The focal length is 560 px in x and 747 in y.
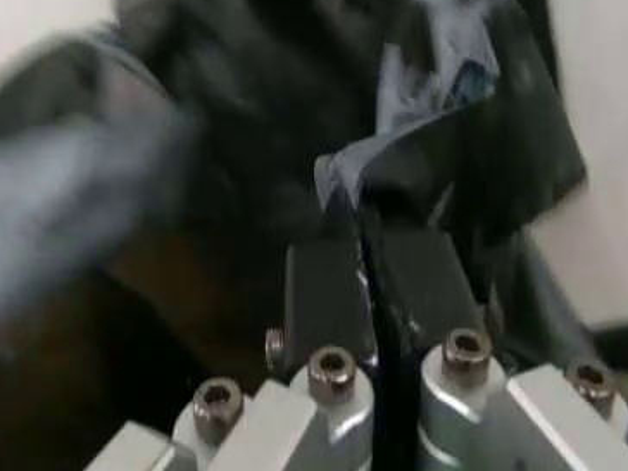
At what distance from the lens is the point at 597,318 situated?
1.714ft

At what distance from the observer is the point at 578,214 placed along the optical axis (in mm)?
472

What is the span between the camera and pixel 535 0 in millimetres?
384

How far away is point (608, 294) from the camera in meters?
0.507
